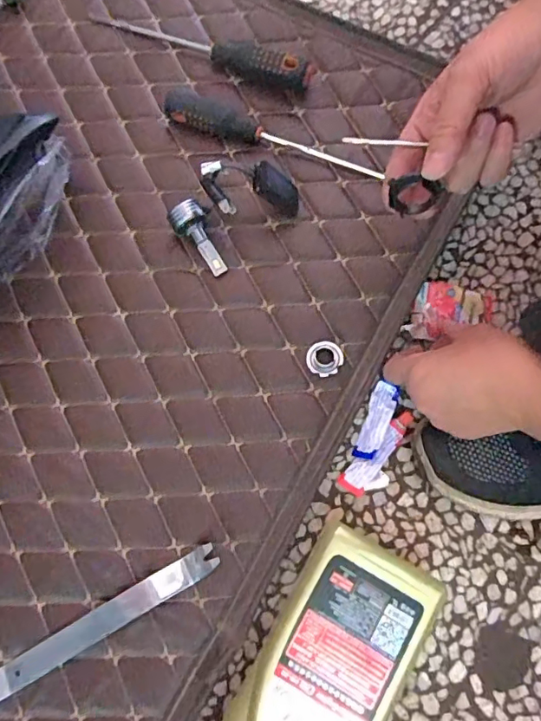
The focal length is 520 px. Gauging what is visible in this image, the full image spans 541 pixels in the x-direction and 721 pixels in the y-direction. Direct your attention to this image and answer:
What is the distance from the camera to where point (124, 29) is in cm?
55.8

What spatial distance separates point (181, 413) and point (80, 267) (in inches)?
6.86

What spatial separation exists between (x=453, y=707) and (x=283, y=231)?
1.416ft

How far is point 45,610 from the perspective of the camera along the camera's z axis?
0.428m

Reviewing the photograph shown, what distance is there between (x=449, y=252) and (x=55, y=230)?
0.383 meters

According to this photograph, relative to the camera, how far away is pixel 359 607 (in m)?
0.381

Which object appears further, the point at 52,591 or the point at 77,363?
the point at 77,363

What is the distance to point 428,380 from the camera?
398mm

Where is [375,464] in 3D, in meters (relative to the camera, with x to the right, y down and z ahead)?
(0.092, 0.090, 0.457)

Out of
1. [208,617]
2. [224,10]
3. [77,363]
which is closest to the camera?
[208,617]

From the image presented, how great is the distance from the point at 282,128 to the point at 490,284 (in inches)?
10.06

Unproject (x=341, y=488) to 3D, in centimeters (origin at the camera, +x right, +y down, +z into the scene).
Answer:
(6.2, 11.2, 46.0)

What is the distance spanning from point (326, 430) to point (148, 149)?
1.088ft

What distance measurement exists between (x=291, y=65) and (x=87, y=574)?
501 mm

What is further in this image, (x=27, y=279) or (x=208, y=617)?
(x=27, y=279)

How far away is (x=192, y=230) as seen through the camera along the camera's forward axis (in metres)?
0.483

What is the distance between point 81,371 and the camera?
0.479 meters

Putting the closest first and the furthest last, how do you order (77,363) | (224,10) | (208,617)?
(208,617) < (77,363) < (224,10)

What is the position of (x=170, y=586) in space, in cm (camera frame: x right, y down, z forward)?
(-8.1, 18.2, 42.3)

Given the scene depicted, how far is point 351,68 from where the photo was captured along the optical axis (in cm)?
53.9

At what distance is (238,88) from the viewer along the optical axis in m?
0.545

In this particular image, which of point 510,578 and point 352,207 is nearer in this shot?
point 510,578

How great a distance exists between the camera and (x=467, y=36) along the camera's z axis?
0.561m
